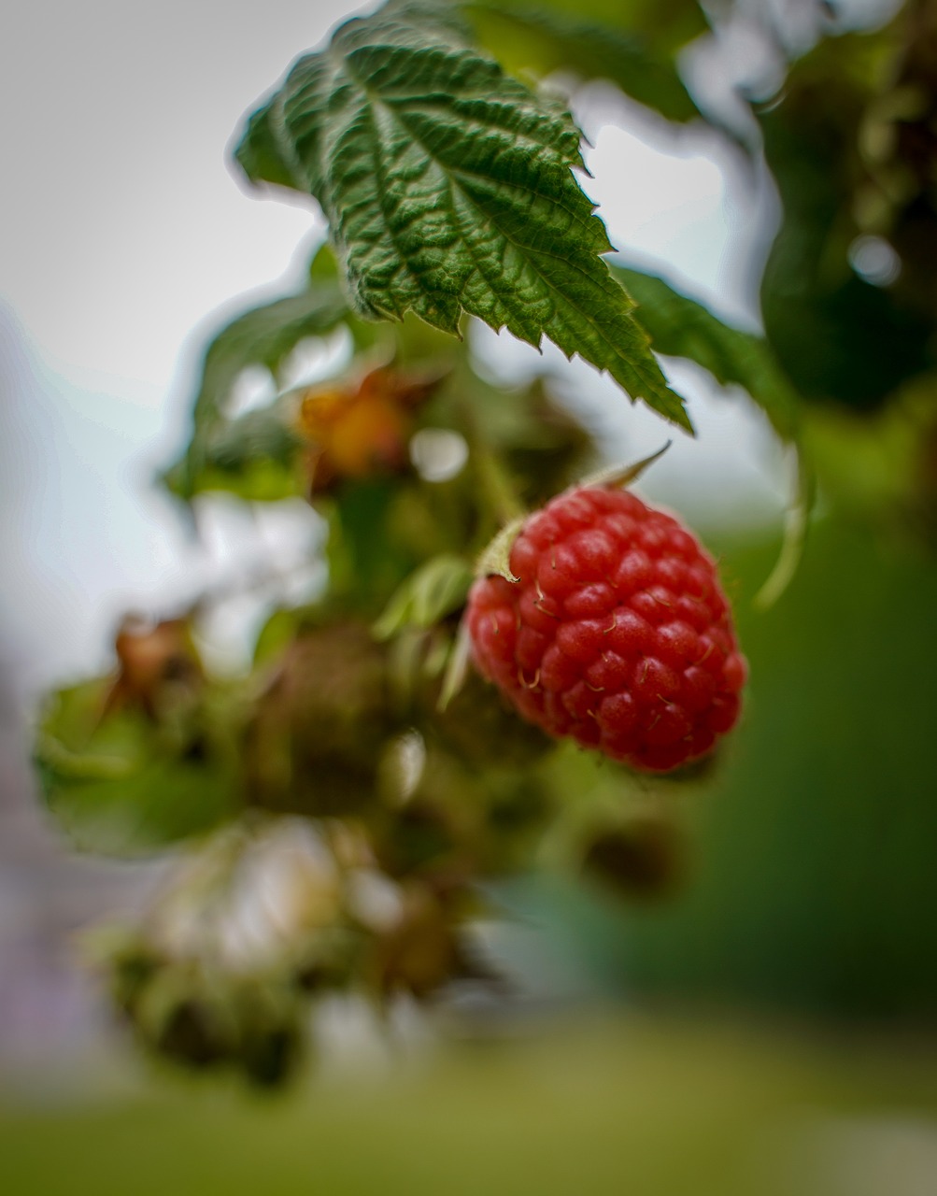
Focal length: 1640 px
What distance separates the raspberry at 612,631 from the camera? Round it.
0.11 meters
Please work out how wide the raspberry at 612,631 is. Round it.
0.02 meters
